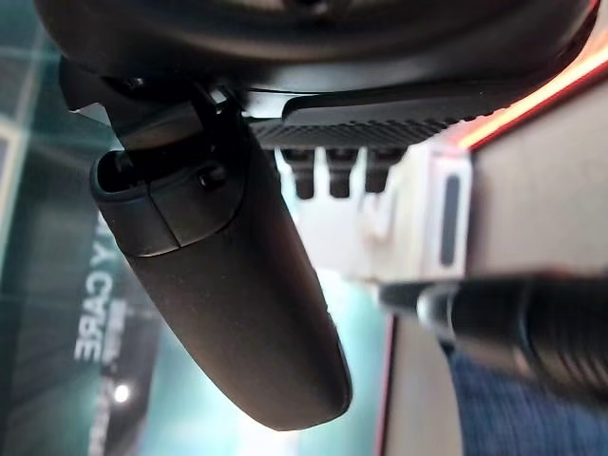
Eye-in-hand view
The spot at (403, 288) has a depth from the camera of forty-two centimetres.
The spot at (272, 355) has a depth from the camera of seven centimetres.
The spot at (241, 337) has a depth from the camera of seven centimetres.
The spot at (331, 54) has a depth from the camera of five centimetres.
